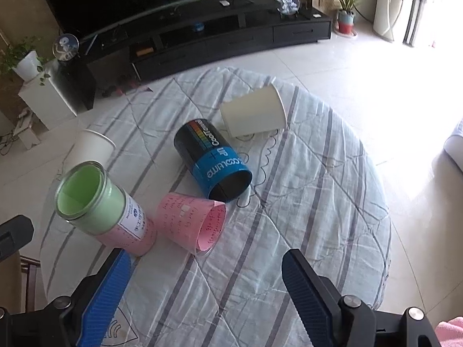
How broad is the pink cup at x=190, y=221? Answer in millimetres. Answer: About 59 mm across.
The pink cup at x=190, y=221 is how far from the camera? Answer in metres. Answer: It's roughly 0.267 m from the lens.
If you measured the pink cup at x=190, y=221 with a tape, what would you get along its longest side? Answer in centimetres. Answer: It's about 8.3 cm long.
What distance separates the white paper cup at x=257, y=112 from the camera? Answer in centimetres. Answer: It's about 33.0 cm away.
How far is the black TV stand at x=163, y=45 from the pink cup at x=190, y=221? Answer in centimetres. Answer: Around 160.7 cm, point to point.
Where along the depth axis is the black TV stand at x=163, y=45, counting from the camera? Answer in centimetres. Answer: Around 148.0 cm.
